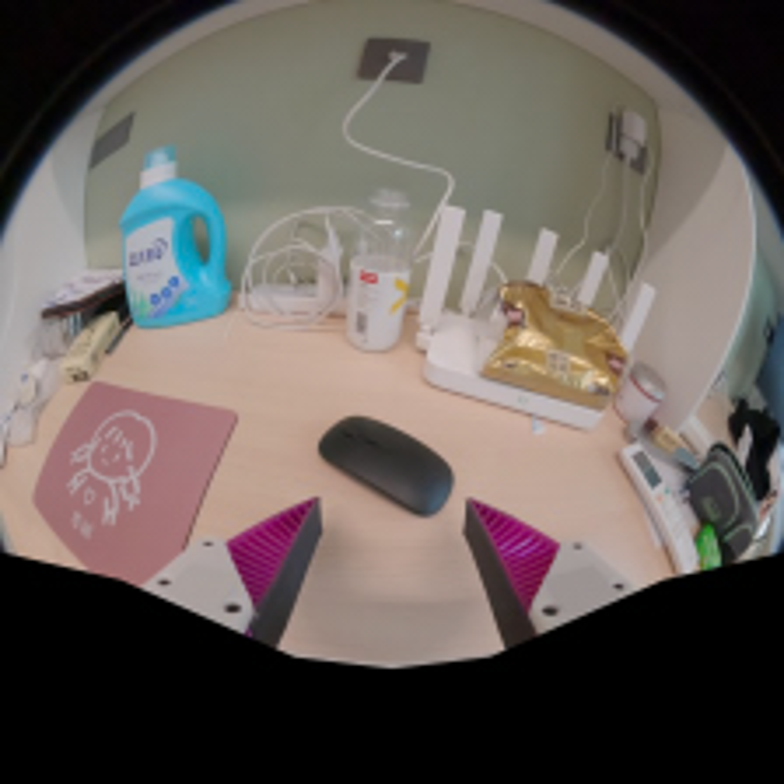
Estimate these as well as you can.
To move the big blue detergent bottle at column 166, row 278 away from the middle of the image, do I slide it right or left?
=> left
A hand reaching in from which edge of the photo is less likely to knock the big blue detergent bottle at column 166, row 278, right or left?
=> right
